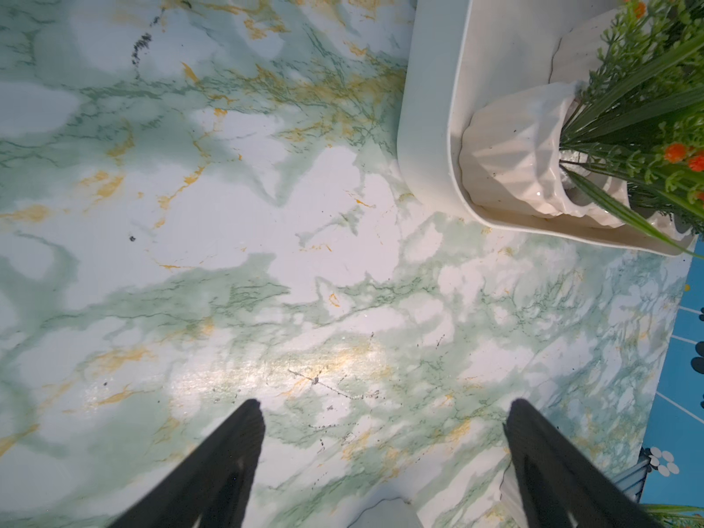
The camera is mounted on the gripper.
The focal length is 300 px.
What is the depth value of the surface at [648, 264]? Answer: It's roughly 16.6 in from the lens.
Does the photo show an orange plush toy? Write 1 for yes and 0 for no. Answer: 0
how far away is the bare marbled table seen at [217, 228] from the surface at [44, 260] Answer: Around 3.1 in.
Guess how far the surface at [338, 263] is from the lens. Answer: 8.8 in from the camera.
